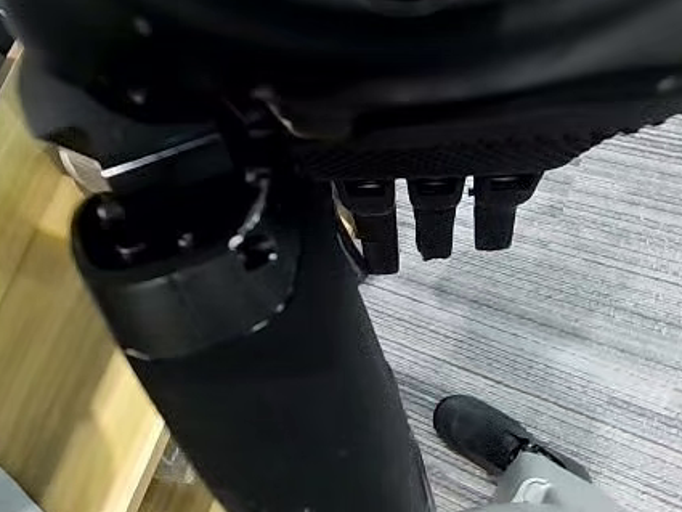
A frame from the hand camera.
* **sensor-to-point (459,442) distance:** 531 mm
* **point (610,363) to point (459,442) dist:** 200 mm
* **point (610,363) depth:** 536 mm
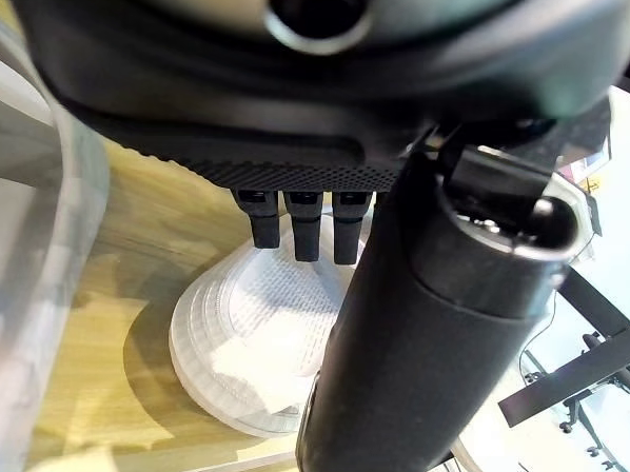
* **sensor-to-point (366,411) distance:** 64 mm
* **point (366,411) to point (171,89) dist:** 67 mm
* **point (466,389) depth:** 55 mm
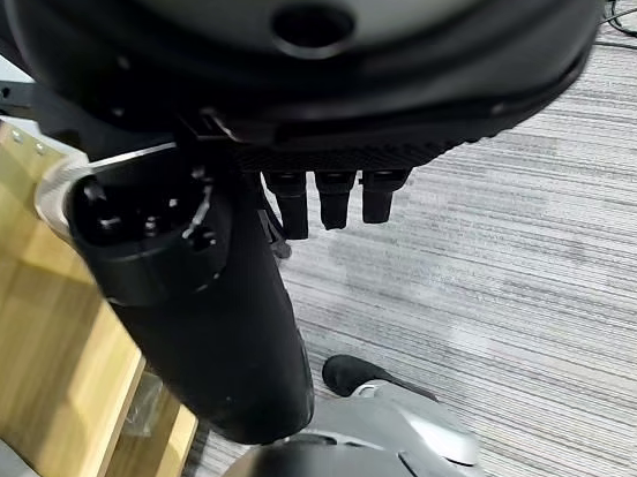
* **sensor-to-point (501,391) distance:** 539 mm
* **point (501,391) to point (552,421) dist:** 75 mm
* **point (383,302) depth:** 610 mm
